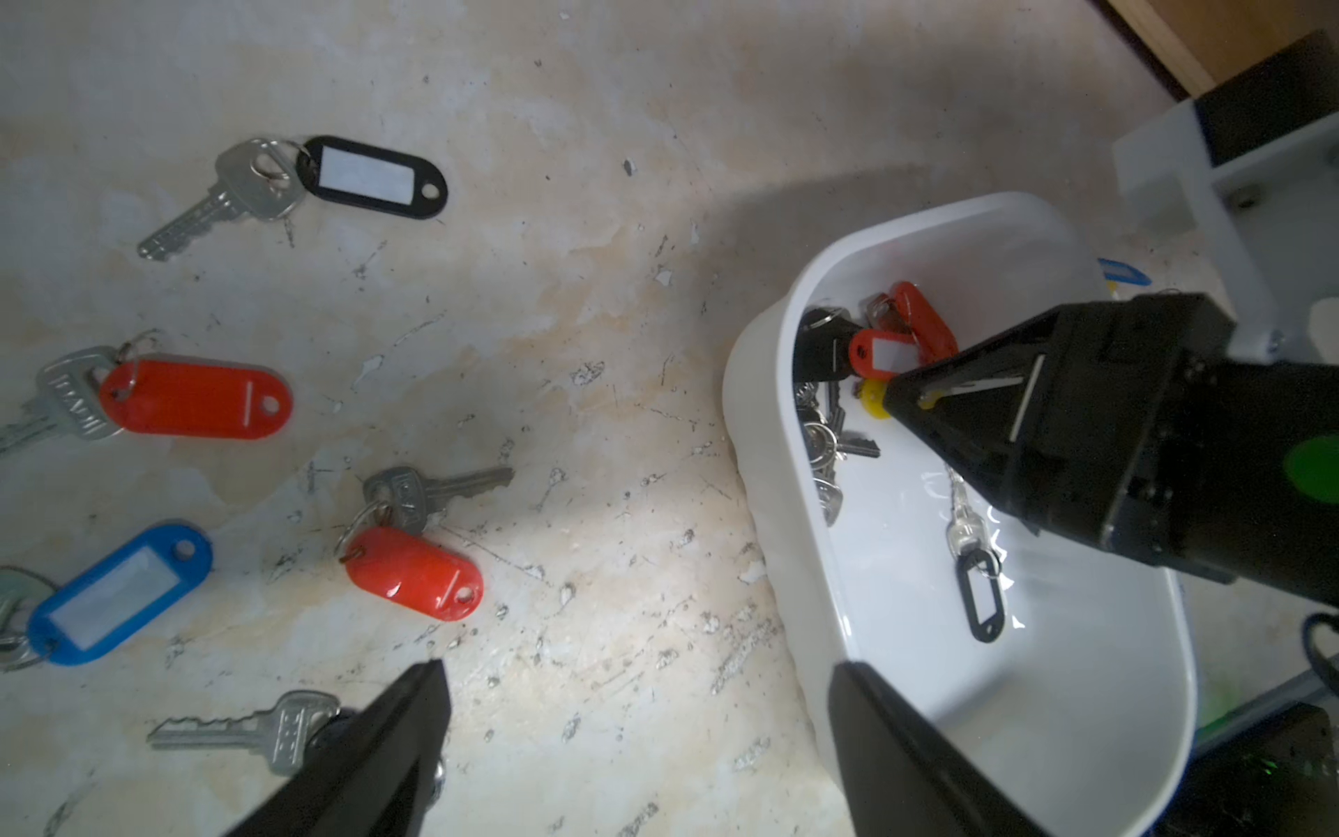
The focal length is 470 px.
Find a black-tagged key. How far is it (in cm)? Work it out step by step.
Location: (351, 172)
Edge pixels: (365, 208), (380, 147)
Span in the image = sqrt((380 - 365)^2 + (208 - 147)^2) = 63 px
Real span ≈ 2.2 cm
Distance = focal length * real span / span in the image = 470 * 2.2 / 63 = 16.4 cm
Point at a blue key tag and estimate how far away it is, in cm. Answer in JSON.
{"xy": [137, 582], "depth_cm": 14.6}
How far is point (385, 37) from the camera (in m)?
0.175
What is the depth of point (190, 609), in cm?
15.1
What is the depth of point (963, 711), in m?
0.239
